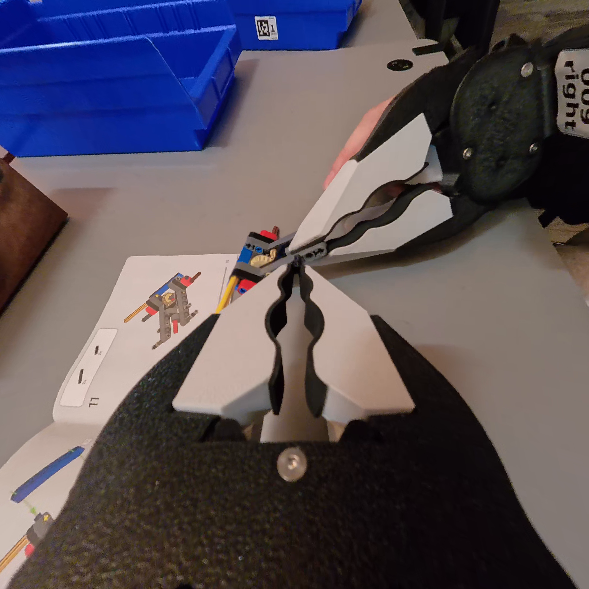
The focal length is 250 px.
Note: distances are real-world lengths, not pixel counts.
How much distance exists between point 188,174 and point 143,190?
0.05 meters

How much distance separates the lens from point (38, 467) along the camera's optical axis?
5.30 inches

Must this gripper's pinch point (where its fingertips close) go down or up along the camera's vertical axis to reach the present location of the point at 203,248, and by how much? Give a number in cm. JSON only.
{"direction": "up", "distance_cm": 2.8}

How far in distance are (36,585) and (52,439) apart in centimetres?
15.6

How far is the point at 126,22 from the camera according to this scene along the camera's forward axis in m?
0.34

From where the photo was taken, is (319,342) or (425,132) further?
(425,132)

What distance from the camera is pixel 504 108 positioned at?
0.434ft

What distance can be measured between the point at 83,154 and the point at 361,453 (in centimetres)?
44.5

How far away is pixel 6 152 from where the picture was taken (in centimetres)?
34.0

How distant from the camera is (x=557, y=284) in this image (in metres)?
0.17

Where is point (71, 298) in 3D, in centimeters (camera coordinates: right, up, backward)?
(-19.0, -0.3, -21.1)

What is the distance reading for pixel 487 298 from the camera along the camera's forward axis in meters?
0.17

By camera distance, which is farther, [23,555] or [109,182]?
[109,182]

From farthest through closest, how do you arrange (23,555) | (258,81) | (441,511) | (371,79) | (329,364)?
1. (258,81)
2. (371,79)
3. (23,555)
4. (329,364)
5. (441,511)

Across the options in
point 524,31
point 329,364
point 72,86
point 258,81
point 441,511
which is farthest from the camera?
point 524,31

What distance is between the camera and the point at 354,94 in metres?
0.32

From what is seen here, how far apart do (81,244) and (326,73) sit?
38.5 centimetres

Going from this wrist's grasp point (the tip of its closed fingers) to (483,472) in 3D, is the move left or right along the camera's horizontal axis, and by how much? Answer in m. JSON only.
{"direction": "right", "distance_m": 0.040}

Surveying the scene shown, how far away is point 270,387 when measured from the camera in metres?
0.07

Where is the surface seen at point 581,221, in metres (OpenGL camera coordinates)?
(0.237, 0.060, -0.204)

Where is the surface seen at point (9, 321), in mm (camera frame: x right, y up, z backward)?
(-237, -22, -206)

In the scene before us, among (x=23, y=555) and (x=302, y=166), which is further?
(x=302, y=166)

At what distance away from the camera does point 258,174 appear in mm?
265

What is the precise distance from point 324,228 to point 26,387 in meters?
0.24

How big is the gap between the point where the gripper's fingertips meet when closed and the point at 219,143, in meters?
0.24

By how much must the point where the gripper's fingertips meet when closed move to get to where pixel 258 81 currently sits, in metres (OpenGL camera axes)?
(-0.053, 0.299, -0.211)

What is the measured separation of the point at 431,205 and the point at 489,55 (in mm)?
71
